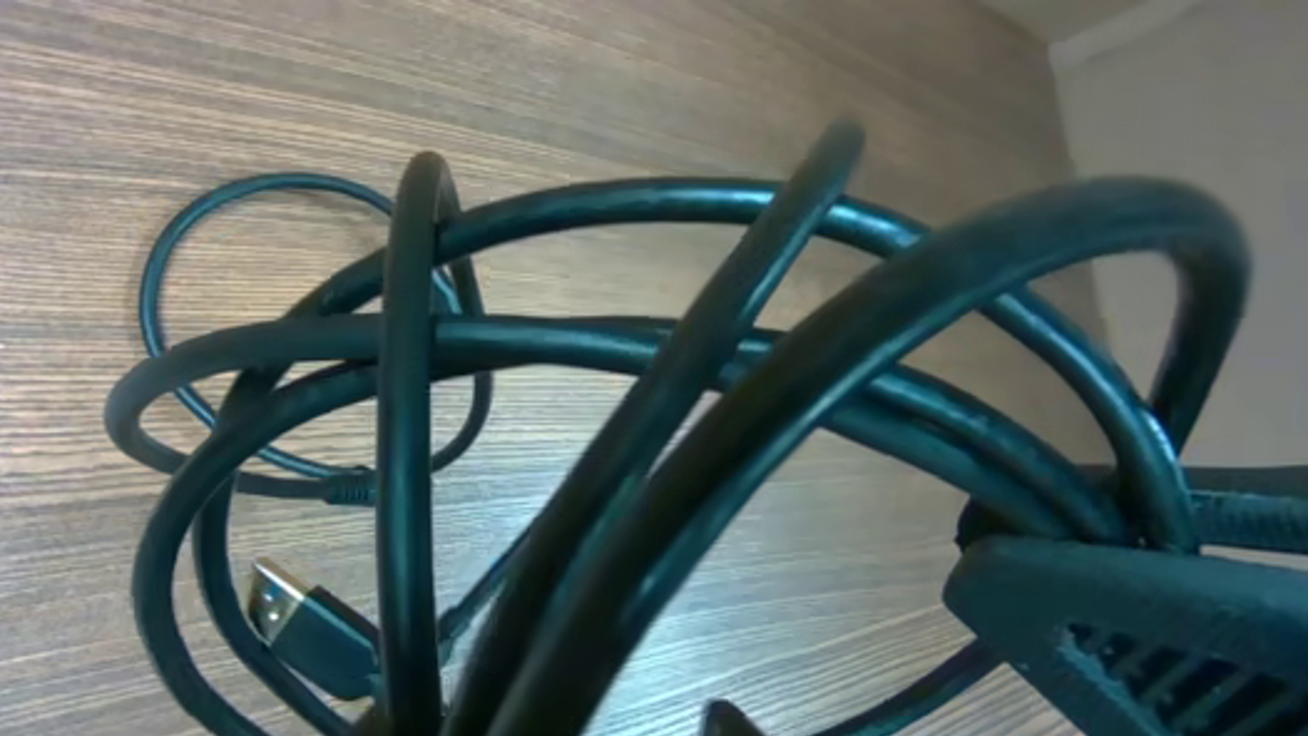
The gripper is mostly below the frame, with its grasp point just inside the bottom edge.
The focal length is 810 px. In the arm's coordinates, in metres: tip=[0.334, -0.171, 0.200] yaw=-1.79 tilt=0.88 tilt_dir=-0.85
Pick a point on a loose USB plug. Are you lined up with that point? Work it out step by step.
Loose USB plug: pixel (309, 622)
Spot straight below the gripper: (338, 692)
Gap right in the image ≈ -0.007 m
Gap up in the image ≈ 0.013 m
Image right, in the arm's axes = (cos(yaw), sin(yaw)) = (cos(-1.79), sin(-1.79)) = (-0.217, -0.976)
Image up, in the arm's axes = (-sin(yaw), cos(yaw)) = (0.976, -0.217)
Move = gap right · image right + gap up · image up = -0.007 · (-0.217, -0.976) + 0.013 · (0.976, -0.217) = (0.014, 0.004) m
Target = tip + move = (0.334, -0.171) + (0.014, 0.004) = (0.348, -0.167) m
Distance to move = √(0.014² + 0.004²) = 0.015 m
Lined up (within 0.02 m)? 0.015 < 0.02, so yes
